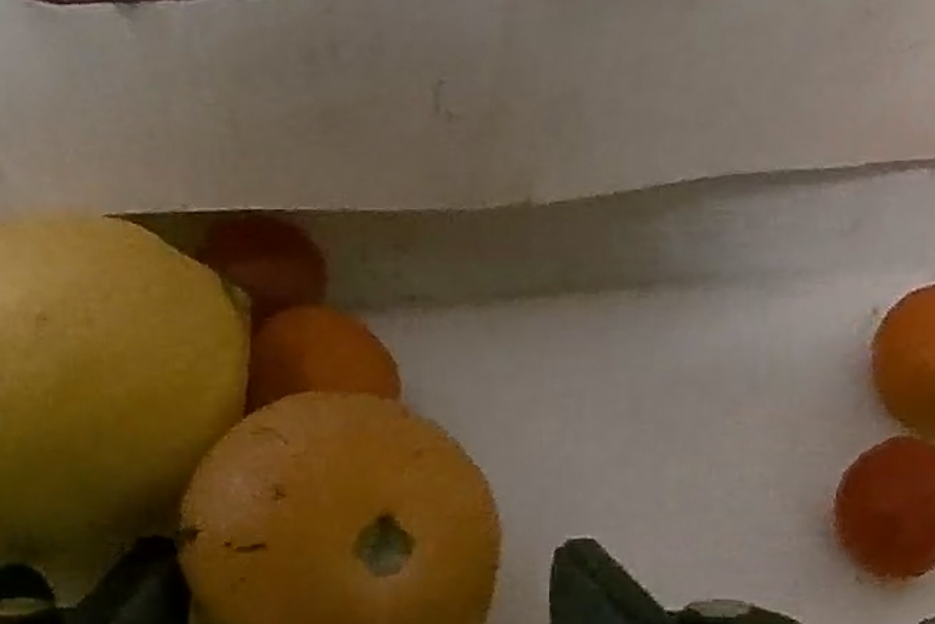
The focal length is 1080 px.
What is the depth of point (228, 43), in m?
0.17
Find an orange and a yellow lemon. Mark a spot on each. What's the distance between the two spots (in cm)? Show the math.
Orange: pixel (340, 551), depth ≈ 14.5 cm
Yellow lemon: pixel (60, 385), depth ≈ 15.0 cm
Difference across the image ≈ 4.6 cm
Depth difference = 15.0 - 14.5 = 0.5 cm
Straight-line distance = √(difference across the image² + depth difference²) = √(4.6² + 0.5²) = 4.6 cm
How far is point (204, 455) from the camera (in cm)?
15.8
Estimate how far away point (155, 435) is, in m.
0.15
